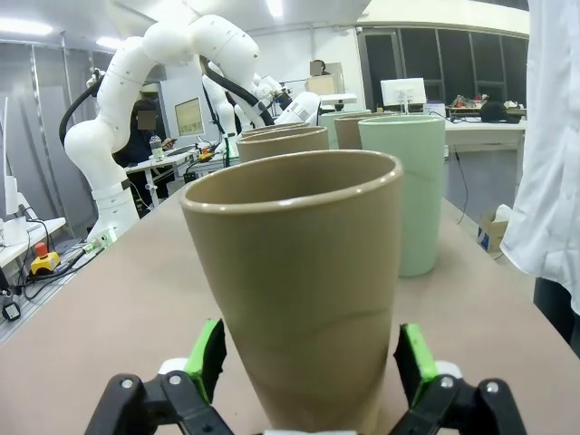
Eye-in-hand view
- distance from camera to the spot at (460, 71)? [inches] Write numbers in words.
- two hundred ten inches
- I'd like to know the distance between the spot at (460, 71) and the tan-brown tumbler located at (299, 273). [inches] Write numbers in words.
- two hundred seventy-six inches
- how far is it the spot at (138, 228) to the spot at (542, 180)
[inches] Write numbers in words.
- thirty-one inches
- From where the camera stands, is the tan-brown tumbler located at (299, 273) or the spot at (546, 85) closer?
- the tan-brown tumbler located at (299, 273)
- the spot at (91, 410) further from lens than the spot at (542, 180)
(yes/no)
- no
